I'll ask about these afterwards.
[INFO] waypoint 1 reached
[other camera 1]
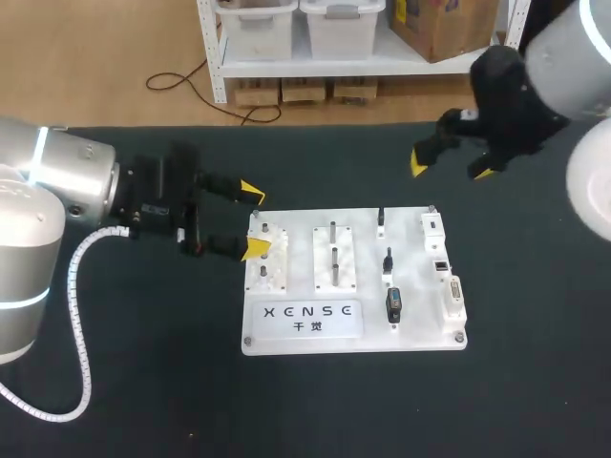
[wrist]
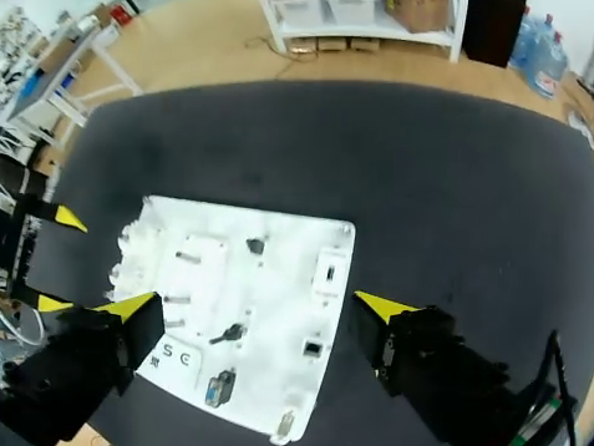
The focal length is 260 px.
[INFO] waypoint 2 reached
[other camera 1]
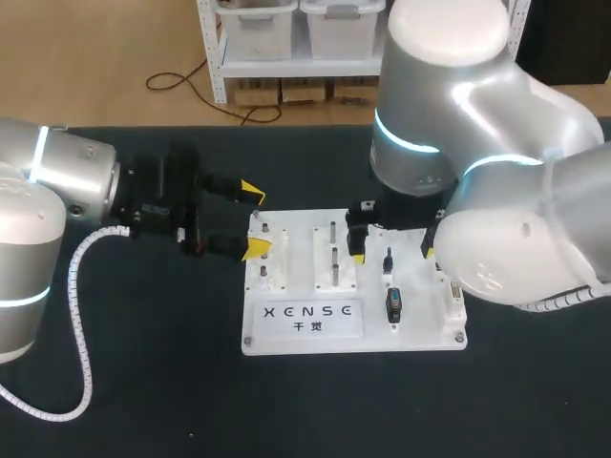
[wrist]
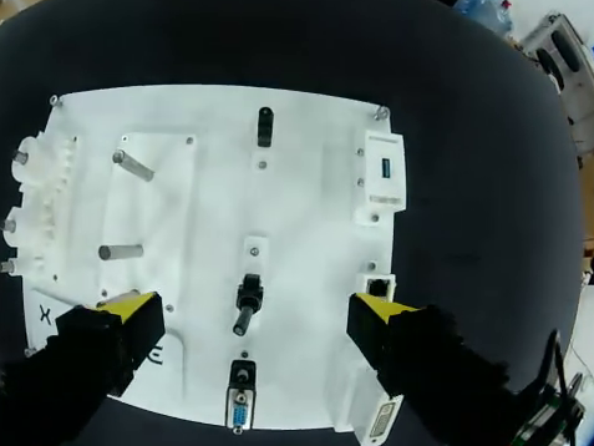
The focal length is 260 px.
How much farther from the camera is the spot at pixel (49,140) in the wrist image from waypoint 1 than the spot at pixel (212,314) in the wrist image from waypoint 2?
96.9 centimeters.
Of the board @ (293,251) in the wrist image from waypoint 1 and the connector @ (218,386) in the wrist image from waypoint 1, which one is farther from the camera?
The board.
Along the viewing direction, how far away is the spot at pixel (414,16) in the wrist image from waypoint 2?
Roughly 20.8 centimeters.
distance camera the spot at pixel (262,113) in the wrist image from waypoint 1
Roughly 35.8 centimeters.
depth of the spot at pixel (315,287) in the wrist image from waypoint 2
Roughly 16.4 centimeters.
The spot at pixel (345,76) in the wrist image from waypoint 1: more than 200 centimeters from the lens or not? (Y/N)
N.
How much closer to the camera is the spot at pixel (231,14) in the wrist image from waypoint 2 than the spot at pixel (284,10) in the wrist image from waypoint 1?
93.0 centimeters.
